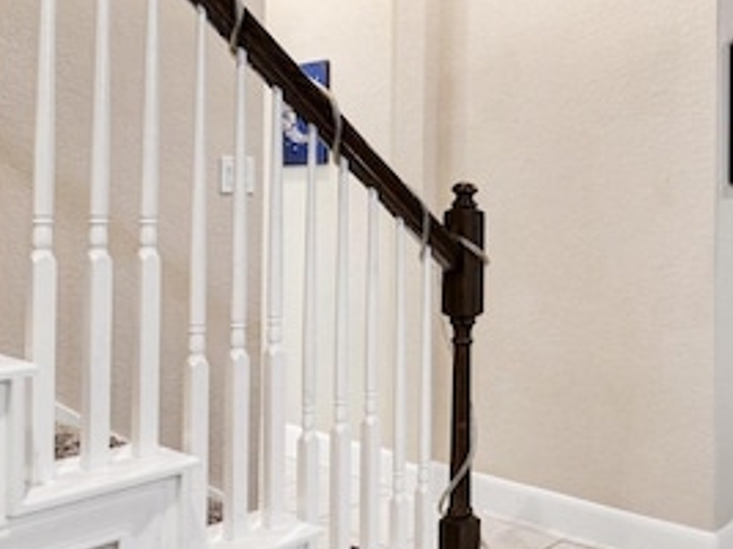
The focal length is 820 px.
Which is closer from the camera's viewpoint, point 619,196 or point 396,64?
point 619,196

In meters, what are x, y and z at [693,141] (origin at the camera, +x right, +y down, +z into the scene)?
(1.04, -0.42, 2.45)

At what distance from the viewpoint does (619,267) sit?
2.69 meters

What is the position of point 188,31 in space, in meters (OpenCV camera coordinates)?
(-0.51, -0.73, 2.53)

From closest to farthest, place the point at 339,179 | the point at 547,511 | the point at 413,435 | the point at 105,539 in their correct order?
the point at 105,539 < the point at 339,179 < the point at 547,511 < the point at 413,435

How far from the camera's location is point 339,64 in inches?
141

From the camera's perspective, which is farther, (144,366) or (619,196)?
(619,196)

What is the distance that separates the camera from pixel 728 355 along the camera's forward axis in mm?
2525

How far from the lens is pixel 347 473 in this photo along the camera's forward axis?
169 cm

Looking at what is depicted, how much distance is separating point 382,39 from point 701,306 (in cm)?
172

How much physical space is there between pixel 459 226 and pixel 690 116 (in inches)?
42.1

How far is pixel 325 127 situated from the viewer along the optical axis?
1.58m

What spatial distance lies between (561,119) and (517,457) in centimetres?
126

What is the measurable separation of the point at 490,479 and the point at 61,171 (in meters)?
1.82

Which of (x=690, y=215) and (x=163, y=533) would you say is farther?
(x=690, y=215)

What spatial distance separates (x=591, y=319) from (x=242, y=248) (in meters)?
1.64

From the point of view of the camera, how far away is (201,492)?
1451 millimetres

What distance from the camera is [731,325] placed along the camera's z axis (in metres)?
2.53

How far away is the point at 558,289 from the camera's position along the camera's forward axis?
288cm

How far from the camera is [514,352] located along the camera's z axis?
3.04 metres

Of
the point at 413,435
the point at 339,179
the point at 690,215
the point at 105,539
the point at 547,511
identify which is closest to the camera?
the point at 105,539

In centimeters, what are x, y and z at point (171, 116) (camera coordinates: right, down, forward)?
(-54, -47, 253)

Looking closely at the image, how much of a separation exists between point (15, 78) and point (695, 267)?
1.98m
